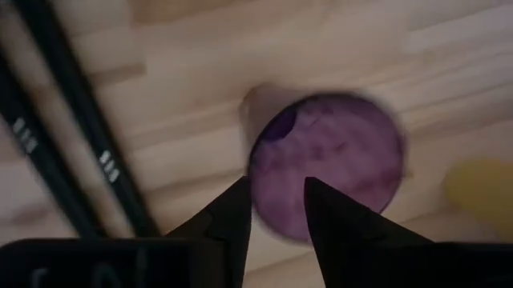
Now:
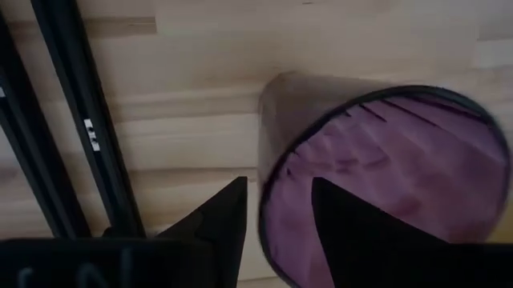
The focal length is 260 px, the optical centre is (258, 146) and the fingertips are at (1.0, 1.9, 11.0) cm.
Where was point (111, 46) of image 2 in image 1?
[112, 91]
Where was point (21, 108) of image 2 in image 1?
[52, 155]
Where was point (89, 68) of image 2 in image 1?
[98, 113]
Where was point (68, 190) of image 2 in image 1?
[94, 217]
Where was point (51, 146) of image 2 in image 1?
[76, 184]
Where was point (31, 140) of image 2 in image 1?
[59, 181]
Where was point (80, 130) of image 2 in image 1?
[97, 167]
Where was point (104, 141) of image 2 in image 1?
[118, 170]
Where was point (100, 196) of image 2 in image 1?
[123, 217]
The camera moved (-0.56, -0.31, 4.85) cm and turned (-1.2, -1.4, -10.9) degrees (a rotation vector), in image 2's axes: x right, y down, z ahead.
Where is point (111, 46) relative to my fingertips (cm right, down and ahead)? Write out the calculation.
Match in image 1: (112, 91)
Lens distortion: small
Corrected for the turn = (112, 91) rotated by (1.2, 1.4, 10.9) degrees = (133, 60)
Parallax in x = 133 − 111 = 22 px
Pixels from centre = 133 − 258 = -125 px
Depth = (focal length × move right − pixels from centre × move ahead) / parallax = (260 × (-0.56) − (-125) × 4.85) / 22 = (-145.6 − (-606.25)) / 22 = 460.65 / 22 = 20.9 cm
Right of the camera ≈ -11.9 cm
Down from the camera ≈ -8.2 cm
Offset = (right, down, depth) − fingertips = (-11.9, -8.2, 20.9) − (1.0, 1.9, 11.0) = (-12.9, -10.1, 9.9) cm
If I closed now, would that point be between the fingertips? no
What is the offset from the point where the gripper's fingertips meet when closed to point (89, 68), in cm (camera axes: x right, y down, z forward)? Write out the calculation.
Match in image 1: (98, 113)
Lens distortion: small
Corrected for the turn = (98, 113) rotated by (1.2, 1.4, 10.9) degrees = (115, 79)
Parallax in x = 115 − 89 = 26 px
Pixels from centre = 115 − 258 = -143 px
Depth = (focal length × move right − pixels from centre × move ahead) / parallax = (260 × (-0.56) − (-143) × 4.85) / 26 = (-145.6 − (-693.55)) / 26 = 547.95 / 26 = 21.1 cm
Right of the camera ≈ -13.9 cm
Down from the camera ≈ -6.4 cm
Offset = (right, down, depth) − fingertips = (-13.9, -6.4, 21.1) − (1.0, 1.9, 11.0) = (-14.9, -8.3, 10.1) cm
If I closed now, would that point be between the fingertips? no
